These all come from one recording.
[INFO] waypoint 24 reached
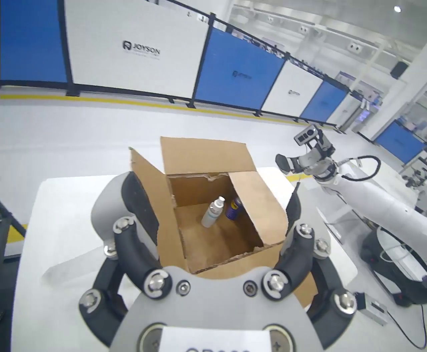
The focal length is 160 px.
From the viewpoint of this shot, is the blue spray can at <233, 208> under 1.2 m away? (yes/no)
Yes
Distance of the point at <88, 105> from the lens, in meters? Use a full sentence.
From the look of it, the point at <88, 105> is 1.69 m from the camera.
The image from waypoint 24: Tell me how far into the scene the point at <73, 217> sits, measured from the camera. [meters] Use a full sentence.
The point at <73, 217> is at a depth of 0.41 m.
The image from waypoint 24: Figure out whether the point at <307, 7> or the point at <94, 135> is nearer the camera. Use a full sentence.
Between the point at <94, 135> and the point at <307, 7>, the one closer to the camera is the point at <94, 135>.
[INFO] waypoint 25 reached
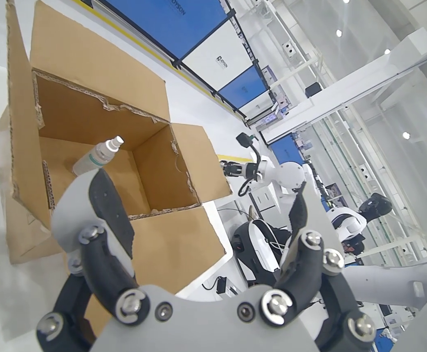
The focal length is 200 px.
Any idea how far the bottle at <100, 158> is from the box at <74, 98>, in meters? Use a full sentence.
The straight-line distance between the bottle at <100, 158> and the box at <74, 98> is 0.11 m.
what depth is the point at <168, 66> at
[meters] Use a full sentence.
The camera is separated from the point at <168, 66> by 2.68 m.
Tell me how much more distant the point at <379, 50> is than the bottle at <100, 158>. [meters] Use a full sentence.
Subtracting the depth of the bottle at <100, 158> from that of the point at <379, 50> gives 4.17 m.
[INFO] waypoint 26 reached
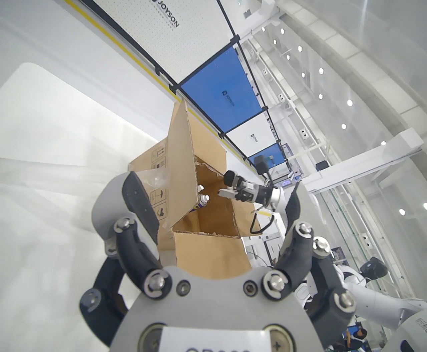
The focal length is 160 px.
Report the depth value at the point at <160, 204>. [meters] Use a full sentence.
The distance between the lens and the point at <160, 204> is 0.32 m.
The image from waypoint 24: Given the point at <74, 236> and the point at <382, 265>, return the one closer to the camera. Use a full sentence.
Of the point at <74, 236> and the point at <382, 265>, the one in front from the camera's view is the point at <74, 236>.
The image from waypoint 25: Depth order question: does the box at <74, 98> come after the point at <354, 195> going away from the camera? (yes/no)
No
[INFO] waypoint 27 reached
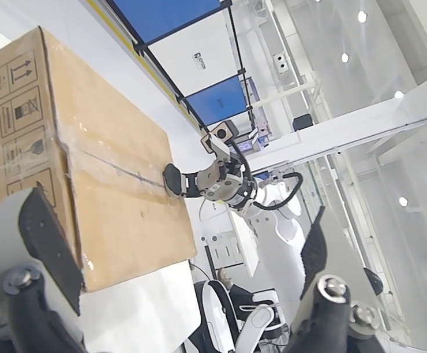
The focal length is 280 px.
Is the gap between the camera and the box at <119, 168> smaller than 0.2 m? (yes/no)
No
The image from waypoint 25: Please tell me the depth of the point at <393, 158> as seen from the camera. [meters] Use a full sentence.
The depth at the point at <393, 158> is 5.55 m.
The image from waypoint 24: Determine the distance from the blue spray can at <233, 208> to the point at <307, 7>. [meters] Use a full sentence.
The distance from the blue spray can at <233, 208> to the point at <307, 7> is 6.67 m.
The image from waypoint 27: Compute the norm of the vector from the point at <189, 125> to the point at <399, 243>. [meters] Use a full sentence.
Measured point to point, the point at <189, 125> and the point at <399, 243> are 5.48 m apart.
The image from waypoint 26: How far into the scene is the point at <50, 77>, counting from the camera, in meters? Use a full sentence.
Relative to the camera, the point at <50, 77> sits at a depth of 0.36 m.
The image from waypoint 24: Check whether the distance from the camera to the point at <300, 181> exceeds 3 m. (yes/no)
No
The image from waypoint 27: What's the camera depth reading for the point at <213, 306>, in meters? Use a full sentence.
The picture puts the point at <213, 306> at a depth of 1.99 m.
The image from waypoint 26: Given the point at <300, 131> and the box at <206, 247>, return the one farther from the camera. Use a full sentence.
Of the point at <300, 131> and the box at <206, 247>, the one with the larger depth is the point at <300, 131>.
